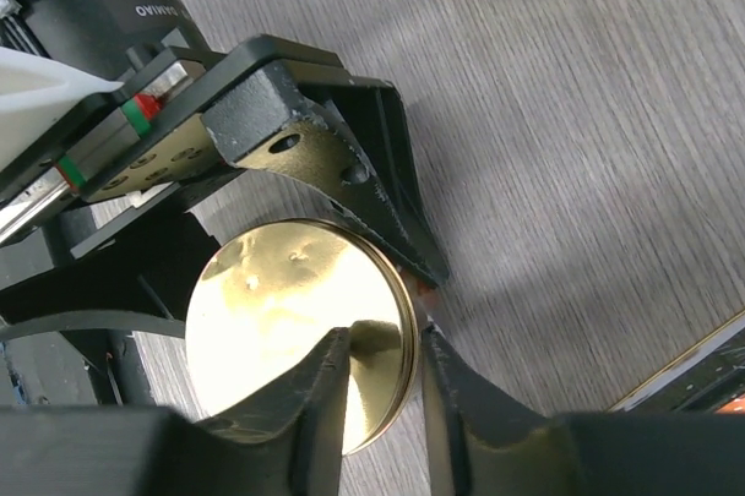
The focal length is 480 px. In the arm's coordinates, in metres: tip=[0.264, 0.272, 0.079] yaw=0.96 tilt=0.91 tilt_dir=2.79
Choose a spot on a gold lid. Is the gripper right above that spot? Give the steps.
Gold lid: pixel (295, 279)
Where the gripper would land: (384, 344)
Error right in the image ≈ -0.029 m
Error up in the image ≈ 0.021 m
Image right, in the arm's axes = (cos(yaw), sin(yaw)) = (cos(0.96), sin(0.96)) = (0.574, 0.819)
Image up, in the arm's axes = (-sin(yaw), cos(yaw)) = (-0.819, 0.574)
Move = error right × image right + error up × image up = -0.029 × (0.574, 0.819) + 0.021 × (-0.819, 0.574) = (-0.034, -0.012) m
New position = tip + move = (0.264, 0.272) + (-0.034, -0.012) = (0.230, 0.260) m
Distance to move = √((-0.034)² + (-0.012)²) = 0.036 m
Lined up (within 0.02 m)? 0.036 ≥ 0.02, so no
